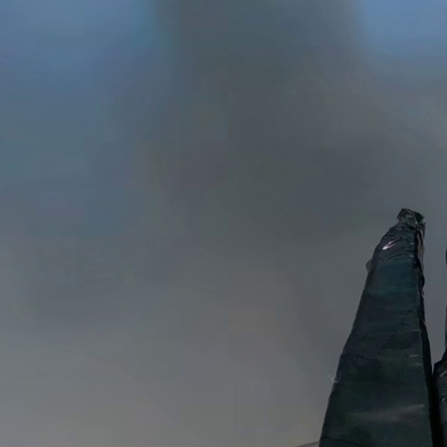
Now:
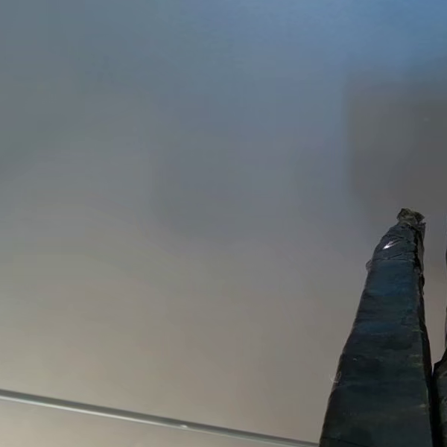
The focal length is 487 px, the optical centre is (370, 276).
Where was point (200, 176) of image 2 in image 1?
[195, 179]
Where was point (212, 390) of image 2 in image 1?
[231, 400]
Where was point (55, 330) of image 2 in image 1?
[59, 397]
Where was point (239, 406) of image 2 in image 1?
[259, 408]
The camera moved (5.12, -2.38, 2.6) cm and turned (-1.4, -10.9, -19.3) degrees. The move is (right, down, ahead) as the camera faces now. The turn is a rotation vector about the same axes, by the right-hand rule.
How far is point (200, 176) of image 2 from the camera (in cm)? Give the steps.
In image 1: (195, 179)
Lens distortion: small
Corrected for the turn = (195, 179) rotated by (1.4, 10.9, 19.3) degrees = (333, 135)
Disparity in x = 333 - 200 = 133 px
Pixels from centre = 333 - 370 = -37 px
Depth = (focal length * move right - pixels from centre * move ahead) / disparity = (487 * 5.12 - (-37) * 2.6) / 133 = (2493.44 - (-96.2)) / 133 = 2589.64 / 133 = 19.5 cm
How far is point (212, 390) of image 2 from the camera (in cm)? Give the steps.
In image 1: (231, 400)
Lens distortion: small
Corrected for the turn = (231, 400) rotated by (1.4, 10.9, 19.3) degrees = (297, 347)
Disparity in x = 297 - 212 = 85 px
Pixels from centre = 297 - 370 = -73 px
Depth = (focal length * move right - pixels from centre * move ahead) / disparity = (487 * 5.12 - (-73) * 2.6) / 85 = (2493.44 - (-189.8)) / 85 = 2683.24 / 85 = 31.6 cm
